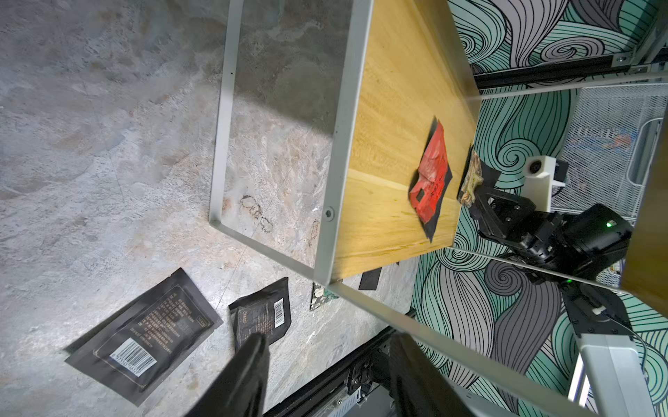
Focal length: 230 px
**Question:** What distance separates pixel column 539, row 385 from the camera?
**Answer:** 8 cm.

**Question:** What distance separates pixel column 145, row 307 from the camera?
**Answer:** 20 cm.

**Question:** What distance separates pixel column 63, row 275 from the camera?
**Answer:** 16 cm.

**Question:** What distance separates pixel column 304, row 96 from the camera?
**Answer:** 30 cm.

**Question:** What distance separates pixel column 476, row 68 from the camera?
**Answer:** 71 cm.

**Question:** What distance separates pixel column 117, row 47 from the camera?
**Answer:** 16 cm.

